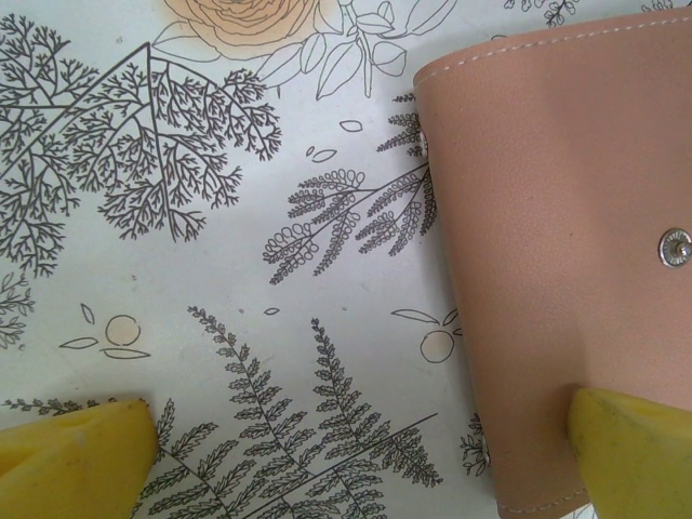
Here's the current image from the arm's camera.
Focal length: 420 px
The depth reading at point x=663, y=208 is 92 mm.
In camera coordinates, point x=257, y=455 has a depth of 96 mm.
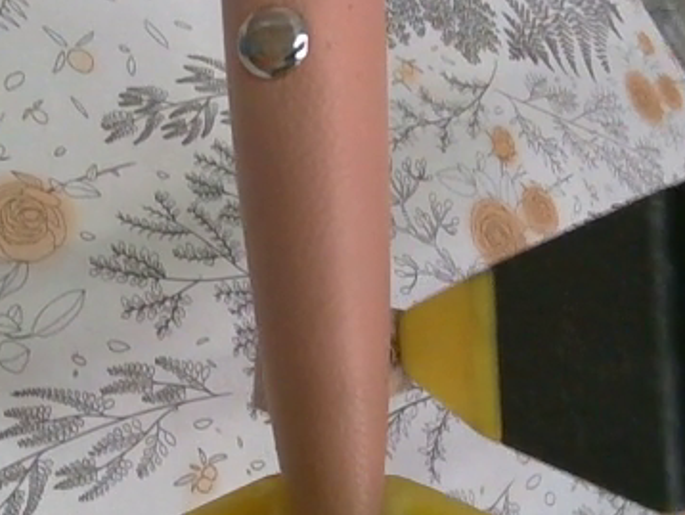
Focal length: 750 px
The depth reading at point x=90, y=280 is 234 mm.
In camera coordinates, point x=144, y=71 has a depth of 272 mm.
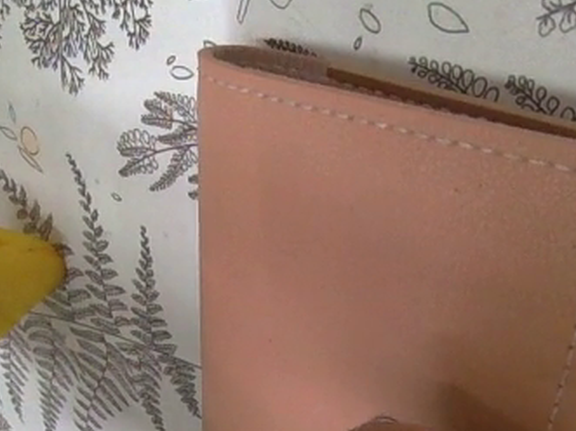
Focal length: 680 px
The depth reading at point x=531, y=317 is 81 mm.
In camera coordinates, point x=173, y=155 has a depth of 147 mm.
